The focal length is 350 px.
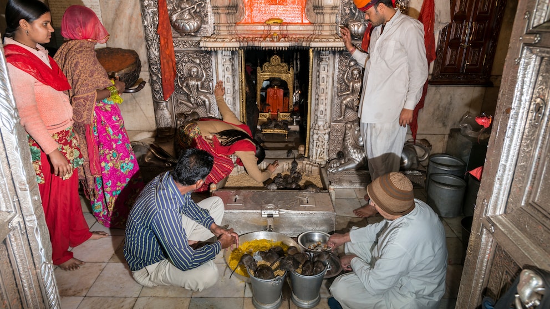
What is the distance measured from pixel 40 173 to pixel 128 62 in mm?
2159

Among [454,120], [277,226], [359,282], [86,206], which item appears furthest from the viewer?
[454,120]

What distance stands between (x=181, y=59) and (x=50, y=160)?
7.87 ft

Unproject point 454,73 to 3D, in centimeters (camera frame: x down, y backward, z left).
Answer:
(-117, -496, -259)

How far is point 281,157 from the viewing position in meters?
5.21

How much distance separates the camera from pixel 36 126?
2584mm

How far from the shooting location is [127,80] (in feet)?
14.9

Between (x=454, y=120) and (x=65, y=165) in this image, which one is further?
(x=454, y=120)

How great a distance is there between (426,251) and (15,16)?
129 inches

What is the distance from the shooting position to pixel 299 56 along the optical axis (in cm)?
624

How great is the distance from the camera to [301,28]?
4.57 metres

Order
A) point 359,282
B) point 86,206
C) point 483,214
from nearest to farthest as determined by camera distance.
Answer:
point 483,214
point 359,282
point 86,206

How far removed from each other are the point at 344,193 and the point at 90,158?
3.04 metres

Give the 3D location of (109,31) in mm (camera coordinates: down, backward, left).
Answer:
(-1693, -4738, 2271)

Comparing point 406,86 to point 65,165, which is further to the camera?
point 406,86

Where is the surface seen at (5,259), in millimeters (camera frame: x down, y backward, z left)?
(528, -1733, 1354)

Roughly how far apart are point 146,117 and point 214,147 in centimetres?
186

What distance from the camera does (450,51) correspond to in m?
4.87

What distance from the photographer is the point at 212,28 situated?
459 cm

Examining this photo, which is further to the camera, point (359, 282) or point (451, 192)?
point (451, 192)

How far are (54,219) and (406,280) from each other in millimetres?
3025

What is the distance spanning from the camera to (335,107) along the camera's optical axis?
4879mm

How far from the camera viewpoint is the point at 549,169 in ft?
4.84
